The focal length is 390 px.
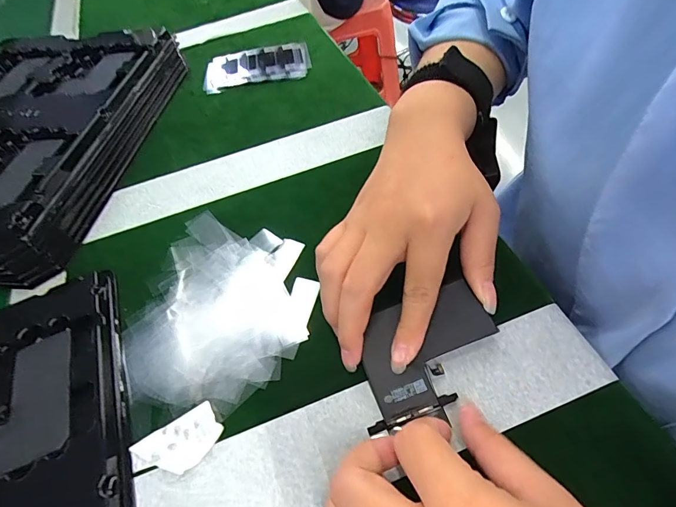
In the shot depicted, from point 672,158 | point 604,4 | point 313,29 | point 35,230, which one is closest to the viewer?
point 672,158

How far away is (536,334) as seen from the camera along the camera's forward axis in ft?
0.75

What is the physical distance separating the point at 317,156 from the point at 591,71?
0.671 feet

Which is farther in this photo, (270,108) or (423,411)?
(270,108)

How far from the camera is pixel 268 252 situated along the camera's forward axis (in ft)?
0.94

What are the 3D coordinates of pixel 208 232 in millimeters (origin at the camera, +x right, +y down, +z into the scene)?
(-100, -17, 303)

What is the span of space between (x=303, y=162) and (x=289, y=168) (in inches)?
0.54

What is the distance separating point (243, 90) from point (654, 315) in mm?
399

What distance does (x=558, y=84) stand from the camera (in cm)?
21.8

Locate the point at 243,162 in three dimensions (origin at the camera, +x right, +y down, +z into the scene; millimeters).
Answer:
(-84, -81, 348)

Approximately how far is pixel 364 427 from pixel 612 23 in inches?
9.24

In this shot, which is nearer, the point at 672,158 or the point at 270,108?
the point at 672,158

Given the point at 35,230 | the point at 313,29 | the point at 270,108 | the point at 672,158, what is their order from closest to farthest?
the point at 672,158
the point at 35,230
the point at 270,108
the point at 313,29

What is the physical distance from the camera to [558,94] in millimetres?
219

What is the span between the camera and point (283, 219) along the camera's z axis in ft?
1.00

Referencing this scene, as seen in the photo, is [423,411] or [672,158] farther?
[423,411]

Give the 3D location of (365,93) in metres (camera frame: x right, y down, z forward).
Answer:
(0.028, -0.163, 0.399)

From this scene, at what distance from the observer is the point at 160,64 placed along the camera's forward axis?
0.40 meters

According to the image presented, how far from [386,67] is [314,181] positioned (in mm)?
1171

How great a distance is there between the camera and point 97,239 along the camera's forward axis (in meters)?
0.31

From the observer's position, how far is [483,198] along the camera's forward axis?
22.5cm

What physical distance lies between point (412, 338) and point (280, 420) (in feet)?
0.28

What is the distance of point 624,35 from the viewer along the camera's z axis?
0.601 ft
